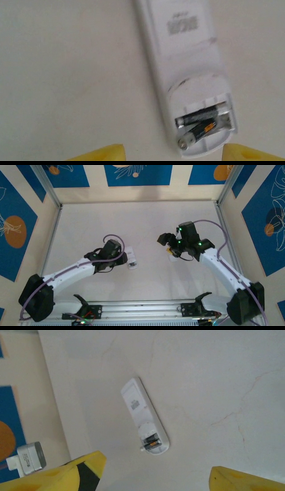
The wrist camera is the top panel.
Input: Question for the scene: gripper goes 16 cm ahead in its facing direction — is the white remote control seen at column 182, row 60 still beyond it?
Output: no
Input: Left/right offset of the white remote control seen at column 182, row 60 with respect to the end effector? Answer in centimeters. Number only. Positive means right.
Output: +0.7
